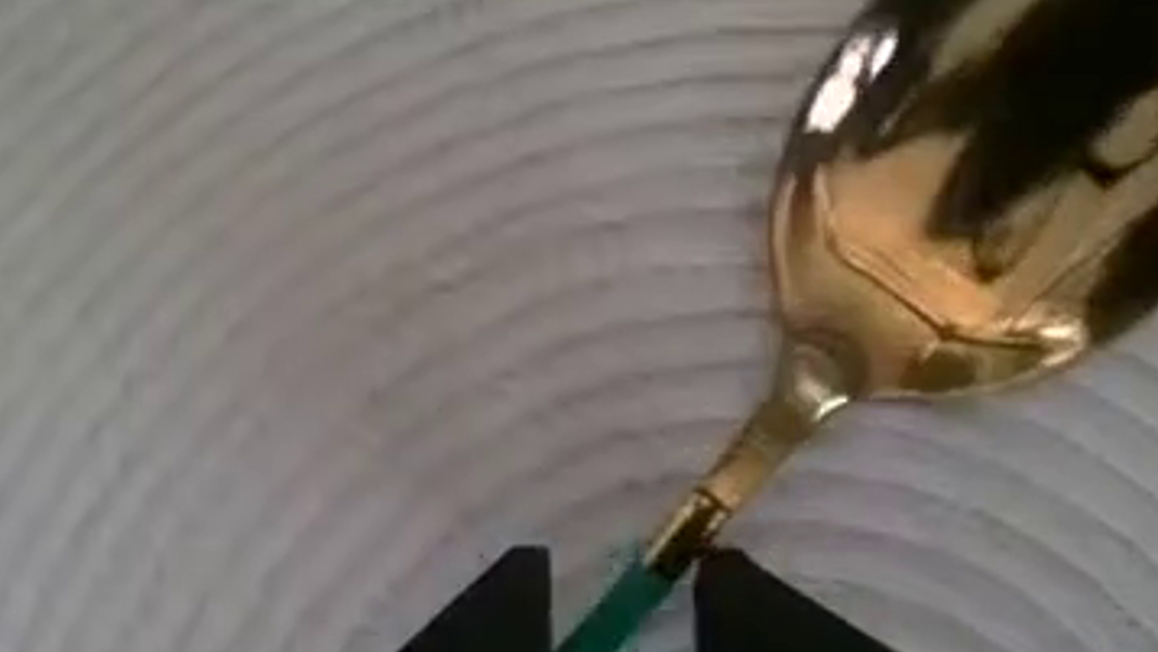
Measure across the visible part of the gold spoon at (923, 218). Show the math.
Real size ≈ 3.9 cm
Edges: (799, 105), (1076, 359)
Size in pixels = sqrt((1076 - 799)^2 + (359 - 105)^2) = 376 px
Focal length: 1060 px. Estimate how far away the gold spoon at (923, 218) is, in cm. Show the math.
Depth = focal length * real size / size in pixels = 1060 * 3.9 / 376 = 11.0 cm
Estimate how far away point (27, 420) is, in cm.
12.0
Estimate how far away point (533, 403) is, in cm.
11.2
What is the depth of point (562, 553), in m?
0.110
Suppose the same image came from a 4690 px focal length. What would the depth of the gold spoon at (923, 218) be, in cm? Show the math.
Depth = focal length * real size / size in pixels = 4690 * 3.9 / 376 = 48.6 cm
